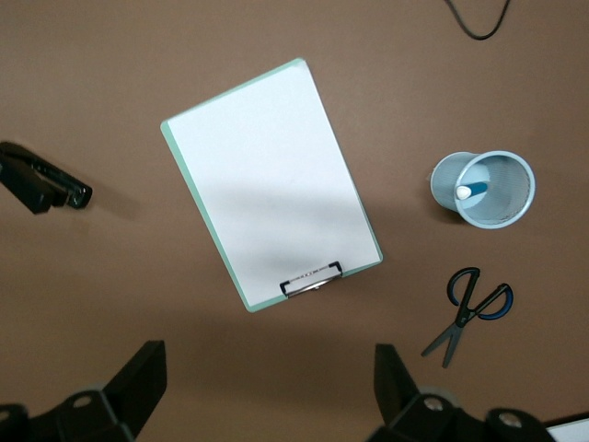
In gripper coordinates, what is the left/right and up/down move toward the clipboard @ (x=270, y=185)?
0.9 in left, 2.8 in up
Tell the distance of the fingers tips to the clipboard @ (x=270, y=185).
14.4 in
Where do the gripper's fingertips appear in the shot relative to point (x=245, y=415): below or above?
above
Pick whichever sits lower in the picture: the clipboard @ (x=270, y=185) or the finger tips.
the finger tips
